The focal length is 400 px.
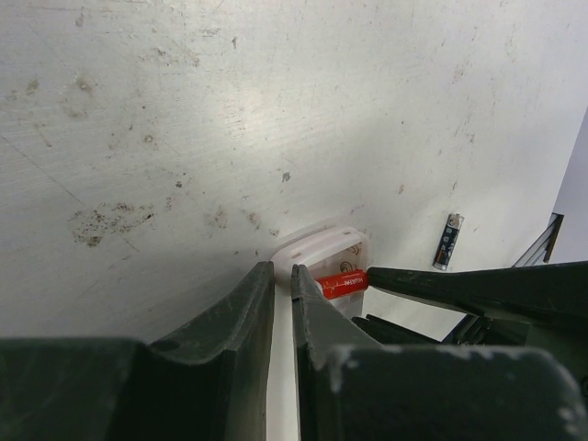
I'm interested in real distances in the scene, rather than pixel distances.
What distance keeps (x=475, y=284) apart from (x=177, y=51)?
12.6 cm

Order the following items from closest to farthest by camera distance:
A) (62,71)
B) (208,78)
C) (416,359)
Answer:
(416,359)
(62,71)
(208,78)

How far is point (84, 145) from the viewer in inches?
3.77

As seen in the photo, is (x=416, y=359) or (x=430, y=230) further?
(x=430, y=230)

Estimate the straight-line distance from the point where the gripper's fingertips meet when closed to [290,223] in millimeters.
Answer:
22

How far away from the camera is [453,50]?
213 mm

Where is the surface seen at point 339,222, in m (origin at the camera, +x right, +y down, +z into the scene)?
(0.022, 0.001, 0.188)

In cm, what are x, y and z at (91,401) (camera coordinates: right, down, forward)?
(-1.6, 1.4, 3.0)

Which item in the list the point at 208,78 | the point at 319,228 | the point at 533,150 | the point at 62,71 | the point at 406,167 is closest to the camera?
the point at 62,71

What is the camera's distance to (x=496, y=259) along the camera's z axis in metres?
0.444

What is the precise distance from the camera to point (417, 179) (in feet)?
0.762

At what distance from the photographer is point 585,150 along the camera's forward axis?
0.608 metres

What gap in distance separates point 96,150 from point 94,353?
7.8 cm

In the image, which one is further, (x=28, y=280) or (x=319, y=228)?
(x=319, y=228)

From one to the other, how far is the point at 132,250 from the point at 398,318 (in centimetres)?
21.8

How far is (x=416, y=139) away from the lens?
0.216 metres

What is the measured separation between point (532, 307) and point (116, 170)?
13.5 centimetres

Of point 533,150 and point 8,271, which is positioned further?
point 533,150

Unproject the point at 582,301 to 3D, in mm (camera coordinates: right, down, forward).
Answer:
(87, 25, 118)

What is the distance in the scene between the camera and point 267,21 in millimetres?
122

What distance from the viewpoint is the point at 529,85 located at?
0.327 m

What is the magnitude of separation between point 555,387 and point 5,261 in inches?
4.19

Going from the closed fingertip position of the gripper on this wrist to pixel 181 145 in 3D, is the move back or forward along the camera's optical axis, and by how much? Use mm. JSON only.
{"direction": "back", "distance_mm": 35}

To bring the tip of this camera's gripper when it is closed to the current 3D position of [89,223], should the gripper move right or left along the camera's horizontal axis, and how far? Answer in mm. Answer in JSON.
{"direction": "left", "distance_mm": 49}

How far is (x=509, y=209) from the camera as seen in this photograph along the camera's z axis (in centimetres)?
41.0

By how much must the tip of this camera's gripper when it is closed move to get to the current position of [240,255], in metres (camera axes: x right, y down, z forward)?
(-0.016, -0.006, -0.002)

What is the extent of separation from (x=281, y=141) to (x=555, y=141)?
44.7 centimetres
